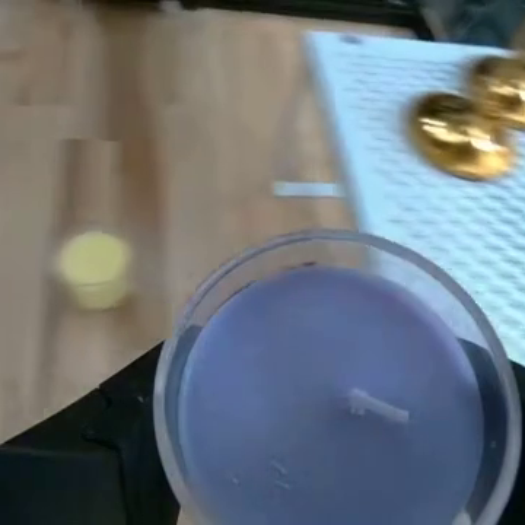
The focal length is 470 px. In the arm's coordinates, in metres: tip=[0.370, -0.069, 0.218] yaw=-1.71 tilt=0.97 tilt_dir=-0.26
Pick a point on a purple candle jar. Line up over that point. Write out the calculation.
Purple candle jar: at (339, 416)
Where the gripper would land: (317, 345)
Error right in the picture ≈ -0.006 m, ignoring height (the point only appears right of the landing spot because of the viewpoint)
Error up in the picture ≈ -0.025 m
Picture right, in the arm's axes = (cos(yaw), sin(yaw)) = (cos(-1.71), sin(-1.71)) = (-0.139, -0.990)
Picture up, in the arm's axes = (-sin(yaw), cos(yaw)) = (0.990, -0.139)
Move = error right * picture right + error up * picture up = -0.006 * (-0.139, -0.990) + (-0.025) * (0.990, -0.139) = (-0.024, 0.009) m
Goal = tip + move = (0.370, -0.069) + (-0.024, 0.009) = (0.346, -0.060) m
Length of the move = sqrt((-0.024)^2 + 0.009^2) = 0.026 m
Lined up already (within 0.02 m)? 0.026 >= 0.02, so no
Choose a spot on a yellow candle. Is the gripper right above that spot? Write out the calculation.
Yellow candle: at (95, 255)
Where the gripper would land: (317, 345)
Error right in the picture ≈ -0.102 m
Error up in the picture ≈ 0.139 m
Picture right, in the arm's axes = (cos(yaw), sin(yaw)) = (cos(-1.71), sin(-1.71)) = (-0.139, -0.990)
Picture up, in the arm's axes = (-sin(yaw), cos(yaw)) = (0.990, -0.139)
Move = error right * picture right + error up * picture up = -0.102 * (-0.139, -0.990) + 0.139 * (0.990, -0.139) = (0.152, 0.082) m
Goal = tip + move = (0.370, -0.069) + (0.152, 0.082) = (0.522, 0.013) m
Length of the move = sqrt(0.152^2 + 0.082^2) = 0.173 m
Lined up (within 0.02 m)? 0.173 >= 0.02, so no
